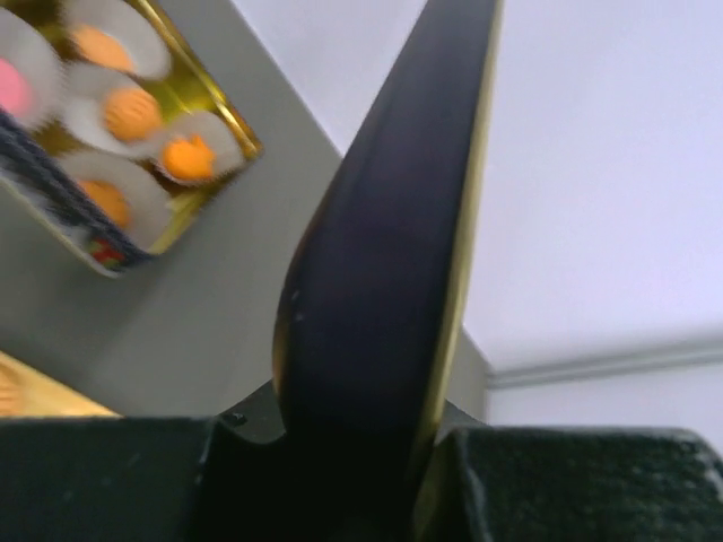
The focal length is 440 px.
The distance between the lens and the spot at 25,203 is 11.0in.
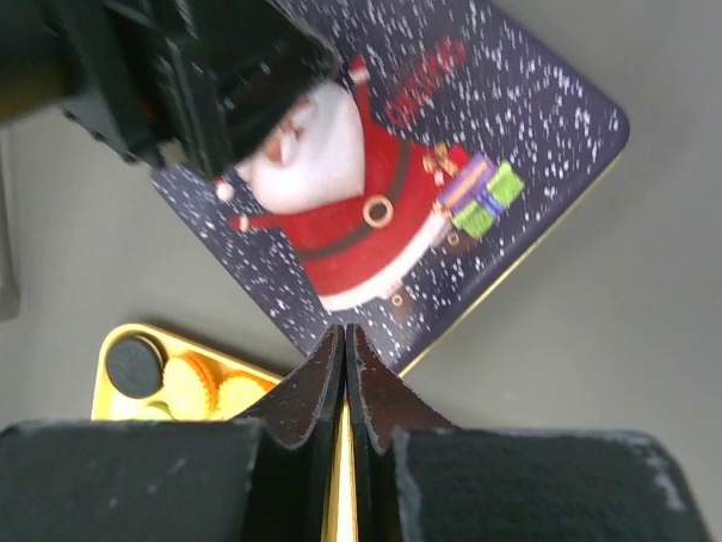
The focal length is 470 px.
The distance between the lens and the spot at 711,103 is 8.3in.
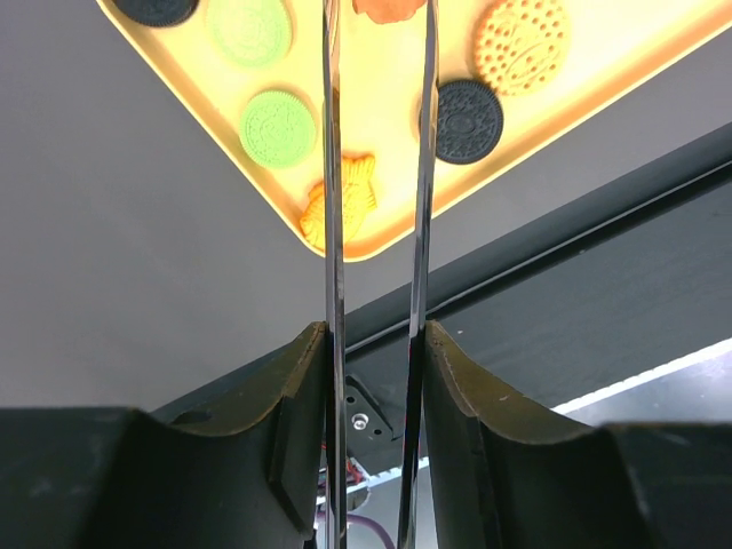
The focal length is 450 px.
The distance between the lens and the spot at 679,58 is 9.0in.
